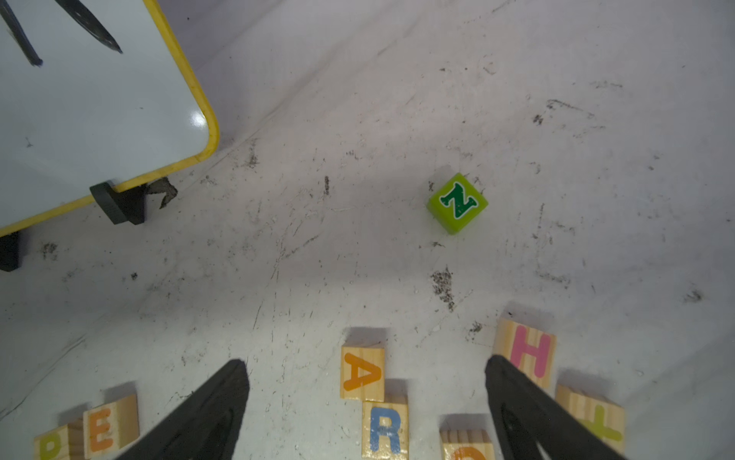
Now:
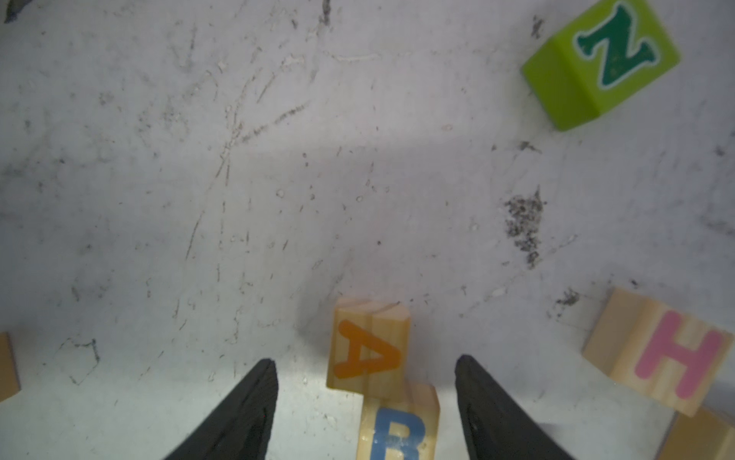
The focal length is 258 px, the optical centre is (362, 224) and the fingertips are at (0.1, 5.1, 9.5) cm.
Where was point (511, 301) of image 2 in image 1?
[444, 333]
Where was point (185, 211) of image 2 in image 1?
[253, 300]
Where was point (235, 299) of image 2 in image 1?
[282, 352]
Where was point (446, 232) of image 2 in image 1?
[401, 295]
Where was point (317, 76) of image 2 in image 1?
[324, 220]
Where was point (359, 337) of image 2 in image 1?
[356, 362]
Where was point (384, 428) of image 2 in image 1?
[376, 421]
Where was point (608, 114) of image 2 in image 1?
[465, 228]
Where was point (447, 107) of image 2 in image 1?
[392, 229]
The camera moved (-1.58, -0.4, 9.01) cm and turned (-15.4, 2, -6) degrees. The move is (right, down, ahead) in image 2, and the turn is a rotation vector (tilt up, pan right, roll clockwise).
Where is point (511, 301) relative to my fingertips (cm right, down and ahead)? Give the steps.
Match in image 1: (444, 333)
Lens distortion: small
Without the rotation = (444, 333) rotated by (15.4, -2, 6) degrees = (421, 264)
Shift in x = 421 − 511 = -90 px
Pixels from centre = 421 − 362 = 59 px
Depth = (focal length × move right − pixels from centre × move ahead) / shift = (258 × (-1.58) − 59 × 9.01) / (-90) = (-407.64 − 531.59) / (-90) = -939.23 / (-90) = 10.4 cm
Right of the camera ≈ 6.0 cm
Down from the camera ≈ 2.9 cm
From the fingertips = (right, down, depth) − fingertips = (6.0, 2.9, 10.4) − (0.1, 5.1, 9.5) = (5.9, -2.2, 0.9) cm
Between the fingers? no
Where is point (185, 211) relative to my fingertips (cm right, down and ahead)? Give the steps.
Match in image 1: (253, 300)
Lens distortion: small
Without the rotation = (253, 300) rotated by (15.4, -2, 6) degrees = (243, 217)
Shift in x = 243 − 185 = 58 px
Pixels from centre = 243 − 362 = -119 px
Depth = (focal length × move right − pixels from centre × move ahead) / shift = (258 × (-1.58) − (-119) × 9.01) / 58 = (-407.64 − (-1072.19)) / 58 = 664.55 / 58 = 11.5 cm
Right of the camera = (x − centre x) × depth / focal length = (185 − 362) × 11.5 / 258 = -7.9 cm
Down from the camera = (y − centre y) × depth / focal length = (211 − 224) × 11.5 / 258 = -0.6 cm
From the fingertips = (right, down, depth) − fingertips = (-7.9, -0.6, 11.5) − (0.1, 5.1, 9.5) = (-8.0, -5.7, 2.0) cm
Between the fingers? no
